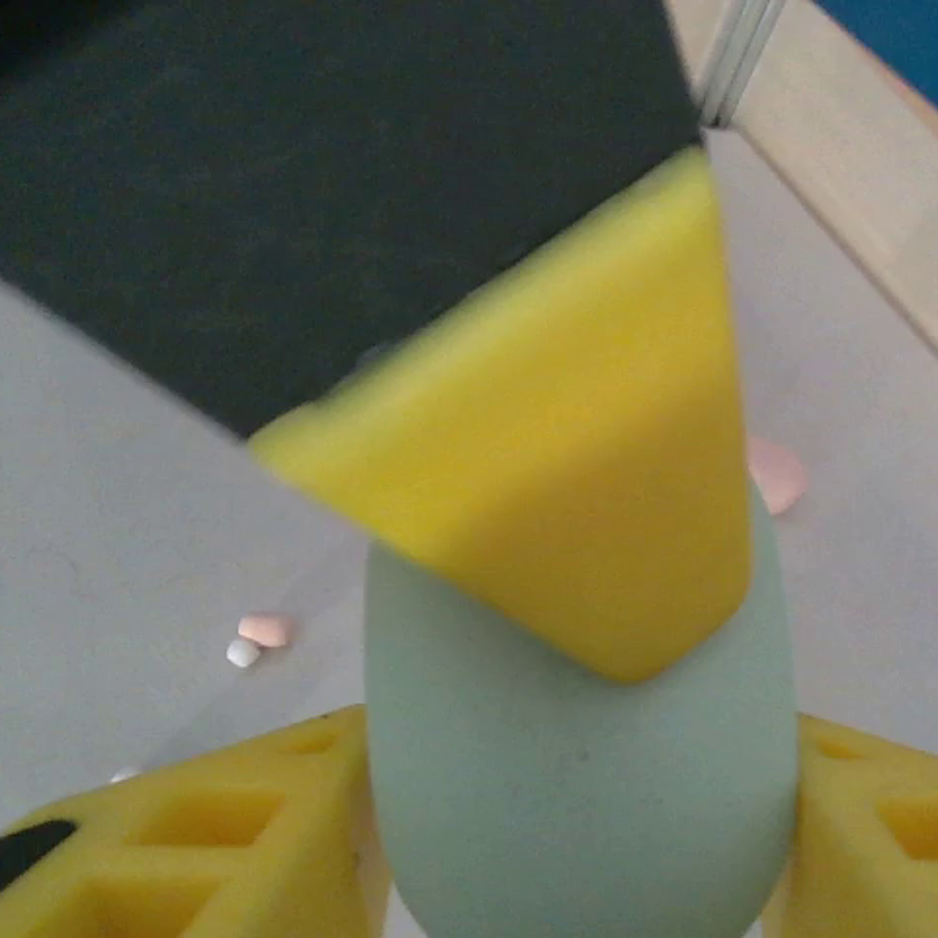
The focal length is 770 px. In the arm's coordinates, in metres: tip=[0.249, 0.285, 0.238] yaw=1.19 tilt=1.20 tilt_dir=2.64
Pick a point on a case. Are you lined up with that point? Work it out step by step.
Case: pixel (577, 784)
Where the gripper would land if lowered vertically: (573, 743)
Error right in the image ≈ -0.004 m
Error up in the image ≈ -0.009 m
Image right, in the arm's axes = (cos(yaw), sin(yaw)) = (cos(1.19), sin(1.19)) = (0.372, 0.928)
Image up, in the arm's axes = (-sin(yaw), cos(yaw)) = (-0.928, 0.372)
Move = error right * image right + error up * image up = -0.004 * (0.372, 0.928) + (-0.009) * (-0.928, 0.372) = (0.007, -0.007) m
Goal = tip + move = (0.249, 0.285) + (0.007, -0.007) = (0.256, 0.278) m
Distance to move = sqrt(0.007^2 + (-0.007)^2) = 0.010 m
Lined up (within 0.02 m)? 0.010 < 0.02, so yes
